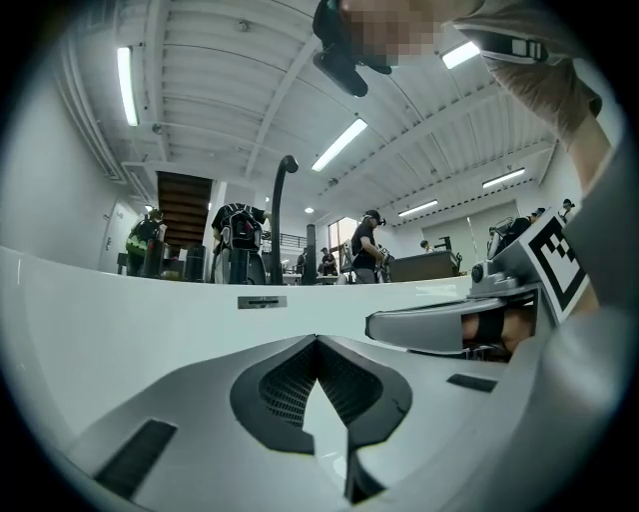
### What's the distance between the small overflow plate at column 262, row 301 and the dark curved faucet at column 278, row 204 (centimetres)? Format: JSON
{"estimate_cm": 26.1}

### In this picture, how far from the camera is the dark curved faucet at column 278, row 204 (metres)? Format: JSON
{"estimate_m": 0.406}

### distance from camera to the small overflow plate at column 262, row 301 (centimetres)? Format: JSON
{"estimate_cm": 30.5}

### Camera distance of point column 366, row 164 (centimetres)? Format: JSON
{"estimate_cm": 253.5}

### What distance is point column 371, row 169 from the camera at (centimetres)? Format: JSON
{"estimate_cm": 255.5}

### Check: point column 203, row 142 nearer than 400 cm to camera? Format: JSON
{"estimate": true}

